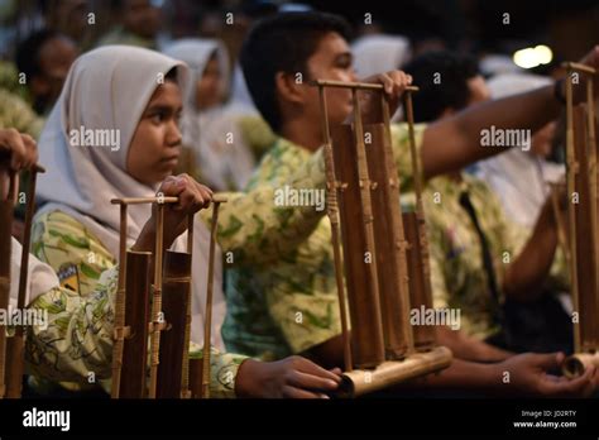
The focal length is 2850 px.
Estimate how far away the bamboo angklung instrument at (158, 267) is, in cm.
405.9
